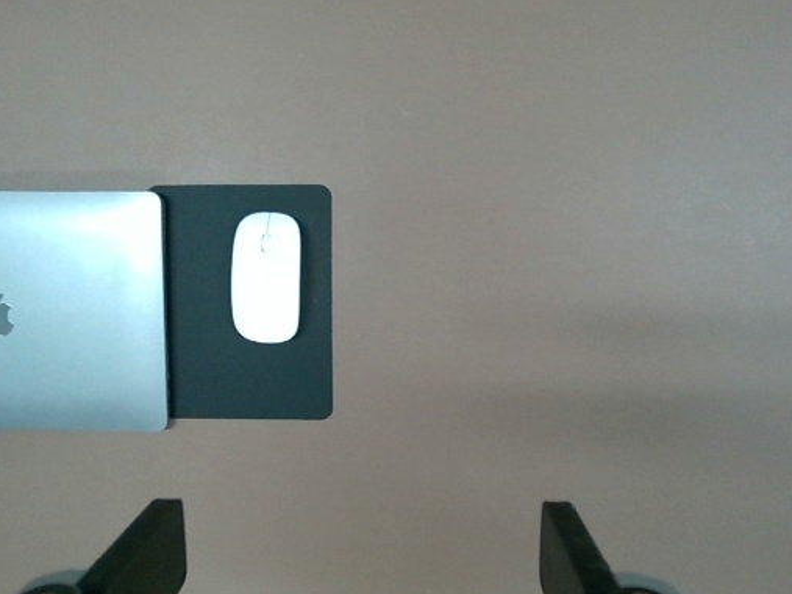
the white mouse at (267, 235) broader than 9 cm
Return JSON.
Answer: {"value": false}
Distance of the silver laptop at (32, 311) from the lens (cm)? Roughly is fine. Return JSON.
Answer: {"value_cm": 53}
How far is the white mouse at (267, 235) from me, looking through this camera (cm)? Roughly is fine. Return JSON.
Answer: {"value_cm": 52}
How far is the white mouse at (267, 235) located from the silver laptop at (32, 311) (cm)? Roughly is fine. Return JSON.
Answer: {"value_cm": 22}
